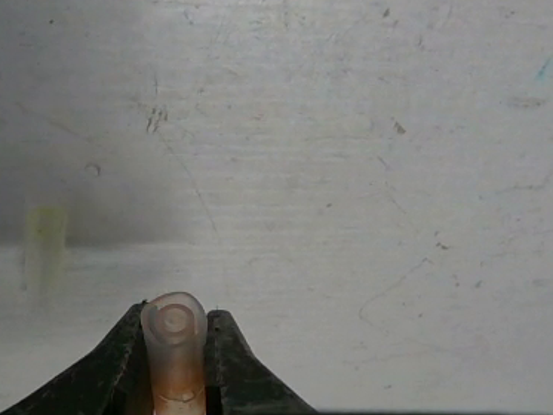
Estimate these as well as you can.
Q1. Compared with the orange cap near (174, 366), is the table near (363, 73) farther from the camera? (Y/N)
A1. Y

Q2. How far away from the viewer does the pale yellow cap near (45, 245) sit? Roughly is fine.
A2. approximately 6 inches

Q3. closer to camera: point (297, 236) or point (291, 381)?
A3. point (297, 236)

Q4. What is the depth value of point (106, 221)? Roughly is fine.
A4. approximately 6 inches

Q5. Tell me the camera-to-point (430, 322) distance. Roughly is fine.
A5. approximately 9 inches

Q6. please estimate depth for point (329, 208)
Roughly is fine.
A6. approximately 7 inches

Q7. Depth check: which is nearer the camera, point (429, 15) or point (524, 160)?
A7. point (429, 15)

